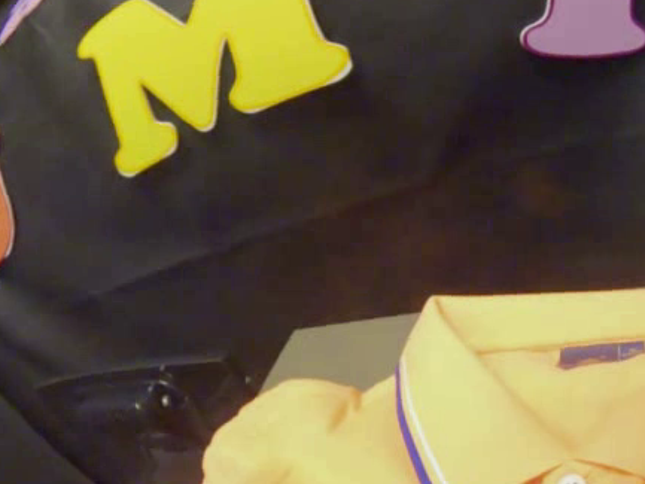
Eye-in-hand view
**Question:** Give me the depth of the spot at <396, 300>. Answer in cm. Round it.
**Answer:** I'd say 67 cm.

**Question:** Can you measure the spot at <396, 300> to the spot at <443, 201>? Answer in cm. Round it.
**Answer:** Estimated: 18 cm.

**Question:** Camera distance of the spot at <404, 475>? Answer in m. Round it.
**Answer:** 0.15 m from the camera.

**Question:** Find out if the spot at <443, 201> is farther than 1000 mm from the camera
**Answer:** no

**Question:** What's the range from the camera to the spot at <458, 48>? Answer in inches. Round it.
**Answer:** 19 in or so.

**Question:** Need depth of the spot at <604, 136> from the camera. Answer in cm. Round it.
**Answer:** The depth is 47 cm.

